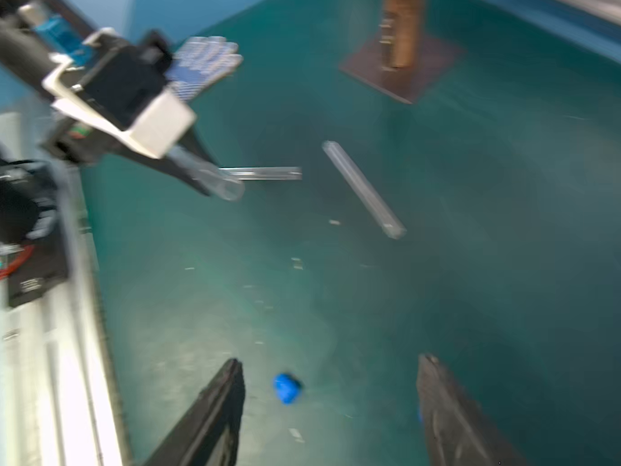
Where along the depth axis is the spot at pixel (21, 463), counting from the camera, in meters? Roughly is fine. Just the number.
0.30
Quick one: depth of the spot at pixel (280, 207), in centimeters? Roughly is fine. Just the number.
38
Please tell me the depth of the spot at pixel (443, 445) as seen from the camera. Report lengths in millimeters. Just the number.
77
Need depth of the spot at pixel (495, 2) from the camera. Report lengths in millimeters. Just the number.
492
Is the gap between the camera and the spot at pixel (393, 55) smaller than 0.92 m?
Yes
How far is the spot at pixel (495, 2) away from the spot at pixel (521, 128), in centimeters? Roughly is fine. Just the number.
29
